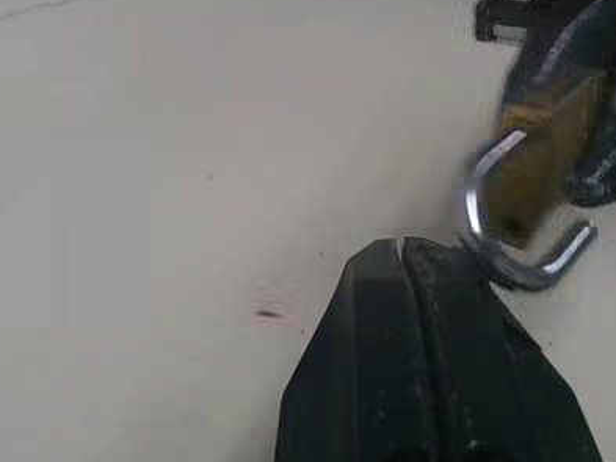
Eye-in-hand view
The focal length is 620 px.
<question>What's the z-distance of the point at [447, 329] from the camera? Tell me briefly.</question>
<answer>Roughly 6.9 cm.</answer>
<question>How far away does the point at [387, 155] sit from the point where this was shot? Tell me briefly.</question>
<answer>Looks like 27.9 cm.</answer>
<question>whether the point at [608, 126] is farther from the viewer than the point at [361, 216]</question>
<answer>No.</answer>
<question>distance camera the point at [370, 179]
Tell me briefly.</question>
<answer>About 26.3 cm.</answer>
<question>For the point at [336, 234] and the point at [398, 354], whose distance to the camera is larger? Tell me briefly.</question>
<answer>The point at [336, 234], it's more distant.</answer>
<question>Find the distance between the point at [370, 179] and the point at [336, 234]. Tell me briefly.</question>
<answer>Just about 4.2 cm.</answer>
